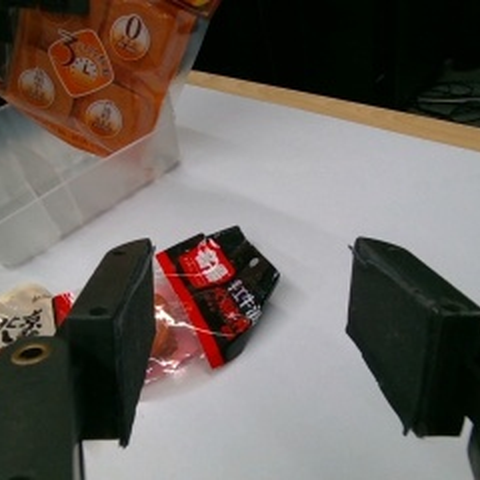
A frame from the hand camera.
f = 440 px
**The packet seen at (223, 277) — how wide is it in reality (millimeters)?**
65 mm

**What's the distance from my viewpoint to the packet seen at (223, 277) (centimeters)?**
I'd estimate 31.0 cm.

